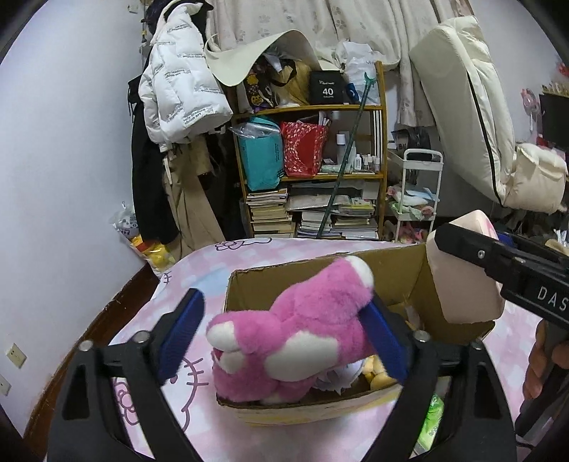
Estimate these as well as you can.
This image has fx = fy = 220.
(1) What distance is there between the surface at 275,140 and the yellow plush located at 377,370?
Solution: Around 0.893 m
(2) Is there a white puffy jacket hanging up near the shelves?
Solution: Yes, a white puffy jacket is hanging to the left of the shelves.
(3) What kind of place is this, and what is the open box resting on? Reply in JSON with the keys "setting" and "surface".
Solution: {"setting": "a cluttered room in a home", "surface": "a pale pink patterned cover"}
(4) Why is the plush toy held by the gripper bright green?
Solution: It isn't green; the plush toy in the gripper is pink with paler patches.
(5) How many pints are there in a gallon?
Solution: 8 pints
